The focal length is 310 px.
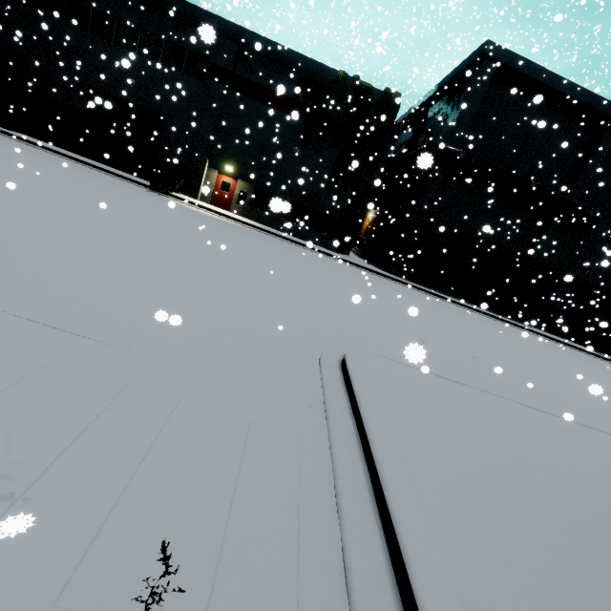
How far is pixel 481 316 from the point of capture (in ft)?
71.2

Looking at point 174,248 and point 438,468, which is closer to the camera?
point 438,468

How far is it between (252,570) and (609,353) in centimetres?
3711

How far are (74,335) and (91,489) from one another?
7.31 ft

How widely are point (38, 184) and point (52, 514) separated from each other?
40.6ft

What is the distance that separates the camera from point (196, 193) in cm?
2189

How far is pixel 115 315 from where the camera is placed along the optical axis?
455cm

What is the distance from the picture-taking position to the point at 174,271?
7.26 meters

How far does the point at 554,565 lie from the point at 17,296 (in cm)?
679

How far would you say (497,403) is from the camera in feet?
20.2

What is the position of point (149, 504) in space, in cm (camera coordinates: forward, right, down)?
(231, -118, 150)

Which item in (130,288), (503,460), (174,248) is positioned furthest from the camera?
(174,248)

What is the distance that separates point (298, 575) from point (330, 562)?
0.99 feet

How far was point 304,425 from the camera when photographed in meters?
3.79

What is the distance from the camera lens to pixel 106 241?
751 centimetres

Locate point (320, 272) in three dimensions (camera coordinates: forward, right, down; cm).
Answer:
(1439, 70, -155)

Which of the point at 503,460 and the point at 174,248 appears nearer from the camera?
the point at 503,460

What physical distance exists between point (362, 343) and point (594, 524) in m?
4.61

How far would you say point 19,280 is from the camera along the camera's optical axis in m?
4.50

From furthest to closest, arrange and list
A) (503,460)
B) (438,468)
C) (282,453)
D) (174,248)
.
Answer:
1. (174,248)
2. (503,460)
3. (438,468)
4. (282,453)

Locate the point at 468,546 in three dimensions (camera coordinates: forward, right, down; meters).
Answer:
(2.67, 1.42, 2.11)

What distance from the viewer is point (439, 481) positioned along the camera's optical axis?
3330mm

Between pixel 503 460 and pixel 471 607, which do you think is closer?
pixel 471 607
